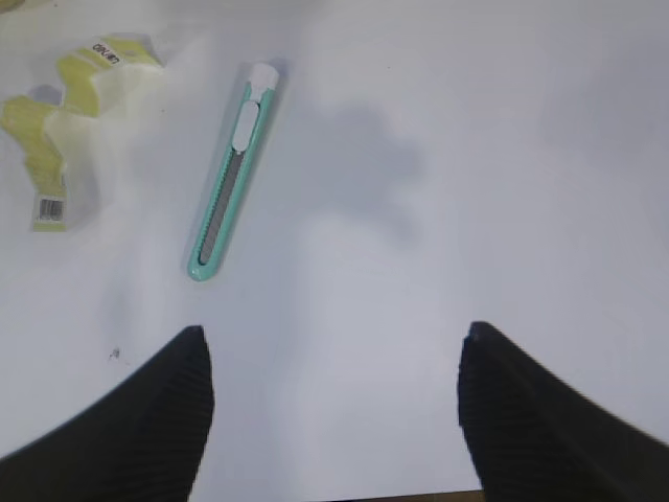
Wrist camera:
the teal knife near x=232, y=188 width: 16mm.
the teal knife near x=232, y=188 z distance from camera: 288mm.
physical length of the teal knife near x=232, y=188: 127mm.
